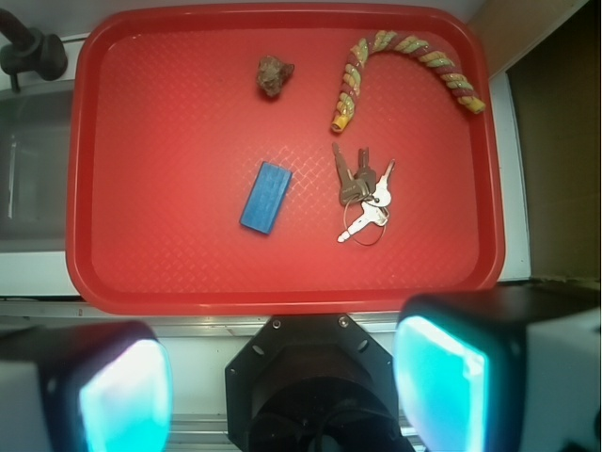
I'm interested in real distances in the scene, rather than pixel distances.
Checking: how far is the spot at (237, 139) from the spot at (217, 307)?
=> 15.6 cm
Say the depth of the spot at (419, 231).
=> 29.0 cm
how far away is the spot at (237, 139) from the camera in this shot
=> 29.4 cm
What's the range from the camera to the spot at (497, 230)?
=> 27.9 cm
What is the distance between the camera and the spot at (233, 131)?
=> 29.5 cm
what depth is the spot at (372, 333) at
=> 28.3 cm
